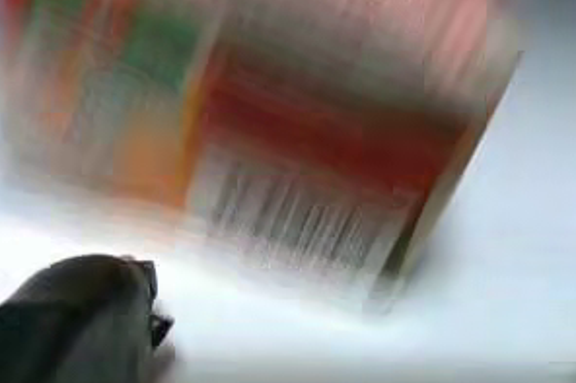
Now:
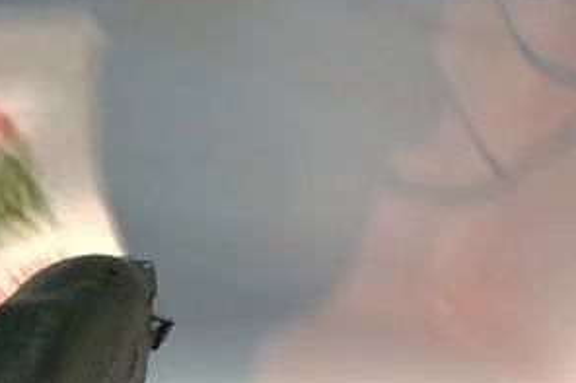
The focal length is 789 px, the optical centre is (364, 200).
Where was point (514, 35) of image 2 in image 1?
out of view
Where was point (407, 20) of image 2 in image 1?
out of view
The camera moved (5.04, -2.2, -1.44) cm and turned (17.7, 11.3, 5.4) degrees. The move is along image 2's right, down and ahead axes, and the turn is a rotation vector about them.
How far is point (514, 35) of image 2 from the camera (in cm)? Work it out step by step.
Match in image 1: out of view, so can't triangulate
Estimated depth: about 34.5 cm
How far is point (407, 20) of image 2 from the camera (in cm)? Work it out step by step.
Match in image 1: out of view, so can't triangulate
Estimated depth: about 32.9 cm
